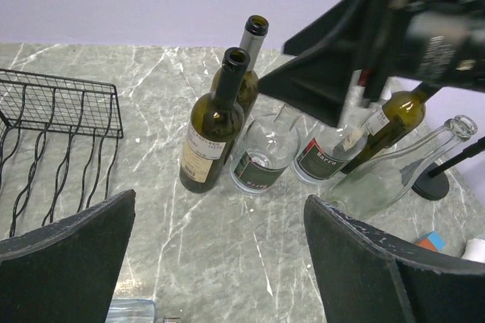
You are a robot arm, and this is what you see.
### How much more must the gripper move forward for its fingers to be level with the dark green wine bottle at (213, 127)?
19.7 cm forward.

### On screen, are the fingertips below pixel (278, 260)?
Nope.

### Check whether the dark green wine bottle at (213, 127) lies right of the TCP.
Nope

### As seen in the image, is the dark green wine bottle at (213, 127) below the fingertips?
Nope.

